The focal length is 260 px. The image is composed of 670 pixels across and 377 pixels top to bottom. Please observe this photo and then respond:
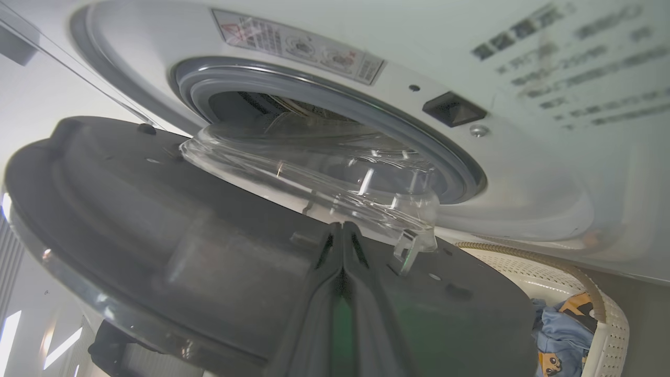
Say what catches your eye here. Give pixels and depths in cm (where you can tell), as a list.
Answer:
- clear glass bowl (313, 167)
- grey gasket (324, 99): 15.3 cm

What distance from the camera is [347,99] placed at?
148 mm

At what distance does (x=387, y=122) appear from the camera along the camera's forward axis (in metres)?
0.153
